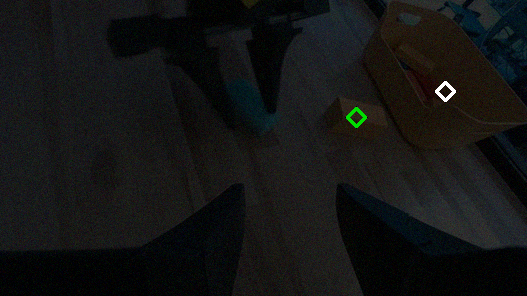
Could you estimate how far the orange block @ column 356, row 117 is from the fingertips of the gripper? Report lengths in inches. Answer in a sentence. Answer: The separation between the fingertips and the orange block @ column 356, row 117 measures 7.9 inches.
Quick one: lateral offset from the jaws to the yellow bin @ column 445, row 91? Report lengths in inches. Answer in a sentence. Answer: The side offset from the fingertips to the yellow bin @ column 445, row 91 works out to 10.1 inches to the right.
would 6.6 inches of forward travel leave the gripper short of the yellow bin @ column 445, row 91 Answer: yes
